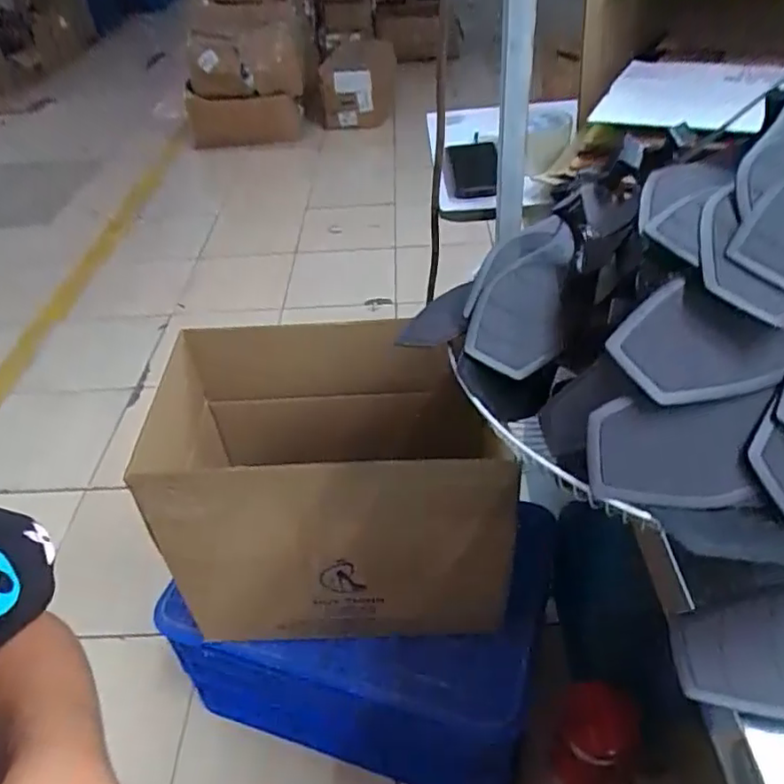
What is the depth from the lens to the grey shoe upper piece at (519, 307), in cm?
50.3
